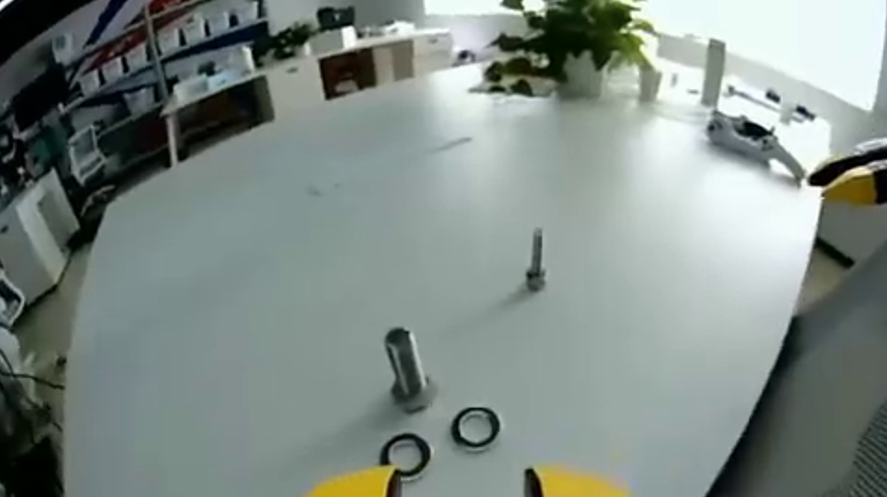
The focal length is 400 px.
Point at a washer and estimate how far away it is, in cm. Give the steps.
Pixel: (487, 414)
Edges: (451, 429), (500, 429)
Apparent span = 500 - 451 = 49 px
Real span ~ 3.3 cm
Depth = focal length * real span / apparent span = 400 * 3.3 / 49 = 26.9 cm
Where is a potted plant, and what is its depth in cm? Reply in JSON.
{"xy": [586, 26], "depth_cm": 72.8}
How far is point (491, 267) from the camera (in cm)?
39.0
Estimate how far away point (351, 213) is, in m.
0.49
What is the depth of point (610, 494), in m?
0.09
